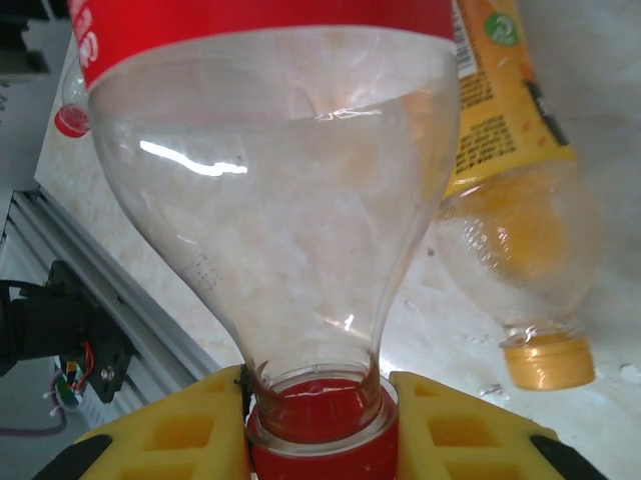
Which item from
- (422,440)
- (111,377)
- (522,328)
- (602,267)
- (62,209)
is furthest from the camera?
(62,209)

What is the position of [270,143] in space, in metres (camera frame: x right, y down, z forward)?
(-0.009, -0.018, 0.069)

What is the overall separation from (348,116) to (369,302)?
3.5cm

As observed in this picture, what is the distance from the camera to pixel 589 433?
0.559 feet

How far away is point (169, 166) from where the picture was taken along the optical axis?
2.75 inches

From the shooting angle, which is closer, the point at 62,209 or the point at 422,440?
the point at 422,440

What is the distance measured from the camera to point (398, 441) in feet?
0.214

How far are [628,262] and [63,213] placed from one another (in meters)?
0.585

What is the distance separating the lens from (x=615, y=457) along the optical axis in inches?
6.49

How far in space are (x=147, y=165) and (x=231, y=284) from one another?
26mm

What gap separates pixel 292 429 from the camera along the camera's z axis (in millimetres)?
70

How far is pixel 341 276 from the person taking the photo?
73mm

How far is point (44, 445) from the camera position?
469mm

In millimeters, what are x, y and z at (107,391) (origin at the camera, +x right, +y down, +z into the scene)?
(-213, 148, 391)

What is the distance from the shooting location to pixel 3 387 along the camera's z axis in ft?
1.823

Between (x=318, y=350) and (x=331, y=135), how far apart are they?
0.039 m

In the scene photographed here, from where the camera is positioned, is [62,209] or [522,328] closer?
[522,328]

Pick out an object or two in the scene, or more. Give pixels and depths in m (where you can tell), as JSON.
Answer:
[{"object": "clear red-labelled bottle", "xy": [281, 200]}, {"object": "orange-labelled bottle", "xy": [511, 221], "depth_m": 0.145}]
